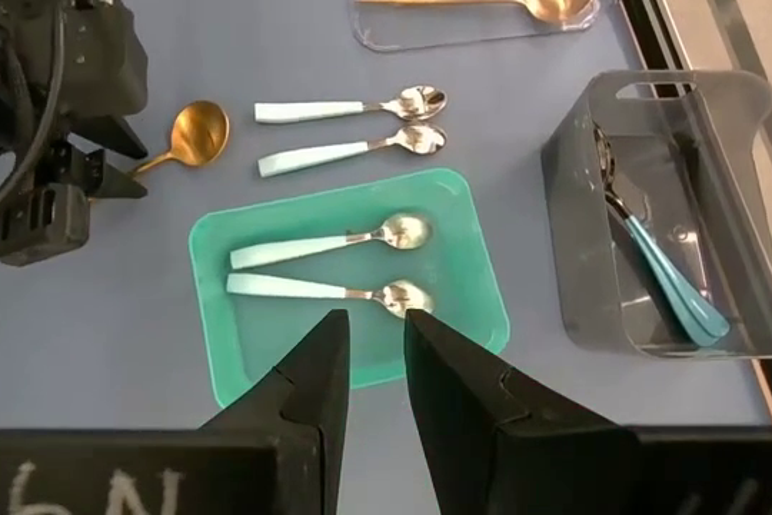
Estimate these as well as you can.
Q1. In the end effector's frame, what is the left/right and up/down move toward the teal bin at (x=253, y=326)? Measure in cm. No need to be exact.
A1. It's 8 centimetres left and 12 centimetres down in the gripper's frame.

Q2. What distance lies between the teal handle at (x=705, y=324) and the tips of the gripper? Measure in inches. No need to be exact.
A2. My estimate: 14 inches.

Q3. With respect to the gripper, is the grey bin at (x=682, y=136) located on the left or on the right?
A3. Right for the grey bin at (x=682, y=136).

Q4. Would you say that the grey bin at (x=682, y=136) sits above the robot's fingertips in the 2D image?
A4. Yes.

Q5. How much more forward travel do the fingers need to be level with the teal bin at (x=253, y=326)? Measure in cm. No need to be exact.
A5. About 21 centimetres along the axis.

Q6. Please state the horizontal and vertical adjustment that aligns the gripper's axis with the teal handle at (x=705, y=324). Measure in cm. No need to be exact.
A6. Shift 26 centimetres right and 12 centimetres down.

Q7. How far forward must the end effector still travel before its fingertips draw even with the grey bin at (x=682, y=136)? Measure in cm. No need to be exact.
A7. Still 30 centimetres.

